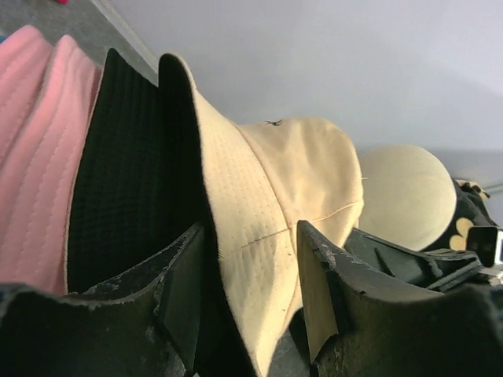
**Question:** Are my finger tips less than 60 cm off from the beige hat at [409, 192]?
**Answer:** Yep

